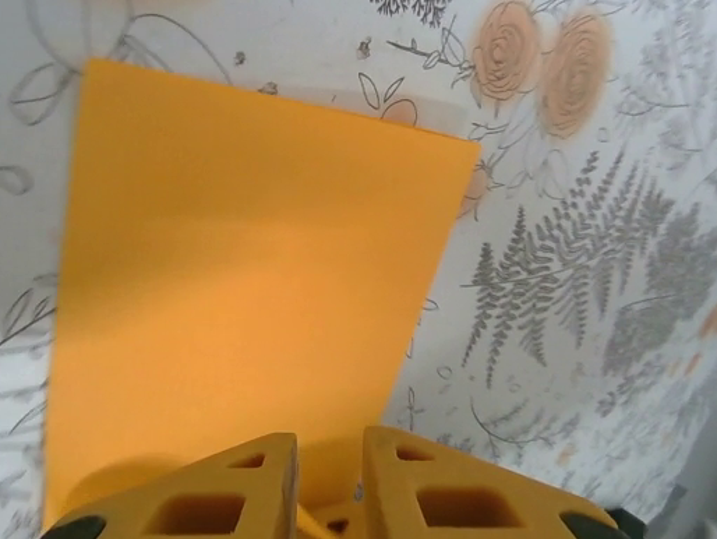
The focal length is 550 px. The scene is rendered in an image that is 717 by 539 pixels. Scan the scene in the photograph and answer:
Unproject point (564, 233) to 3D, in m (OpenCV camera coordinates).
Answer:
(0.080, -0.014, 0.219)

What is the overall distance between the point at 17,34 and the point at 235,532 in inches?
3.01

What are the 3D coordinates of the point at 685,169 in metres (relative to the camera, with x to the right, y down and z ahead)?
(0.160, -0.049, 0.278)

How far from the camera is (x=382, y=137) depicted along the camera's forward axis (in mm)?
134

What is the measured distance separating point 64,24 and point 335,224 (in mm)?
72

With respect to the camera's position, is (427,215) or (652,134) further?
(652,134)

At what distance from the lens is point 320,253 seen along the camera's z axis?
13.5cm

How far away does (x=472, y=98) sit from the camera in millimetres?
152

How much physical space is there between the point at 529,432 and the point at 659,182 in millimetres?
133

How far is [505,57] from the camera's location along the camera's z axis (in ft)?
0.507

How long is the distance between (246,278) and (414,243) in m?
0.054

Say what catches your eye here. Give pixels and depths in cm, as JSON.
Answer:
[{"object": "paper", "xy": [242, 279], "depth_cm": 12.2}]

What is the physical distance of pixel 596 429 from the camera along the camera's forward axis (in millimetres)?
346

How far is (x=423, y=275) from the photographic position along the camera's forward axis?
165 millimetres

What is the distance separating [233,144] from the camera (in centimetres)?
10.8

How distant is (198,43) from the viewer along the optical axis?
0.096 m

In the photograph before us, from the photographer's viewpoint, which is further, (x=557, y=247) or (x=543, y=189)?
(x=557, y=247)

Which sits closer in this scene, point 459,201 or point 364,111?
point 364,111
